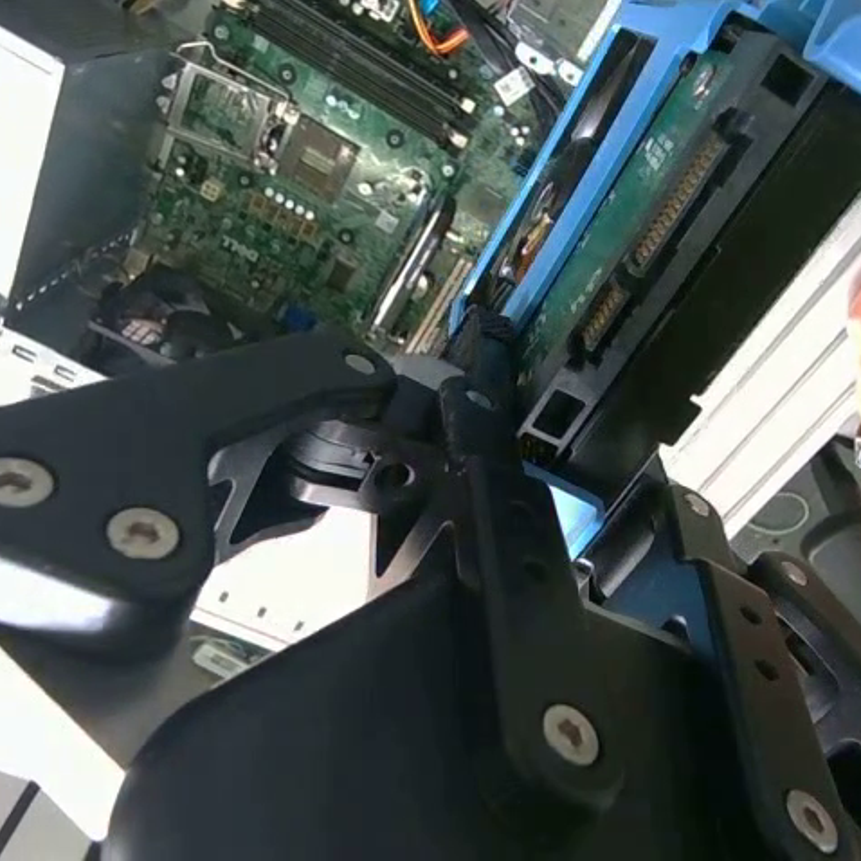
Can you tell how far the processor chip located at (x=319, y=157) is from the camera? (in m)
about 0.461 metres
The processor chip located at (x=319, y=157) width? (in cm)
about 4.2 centimetres
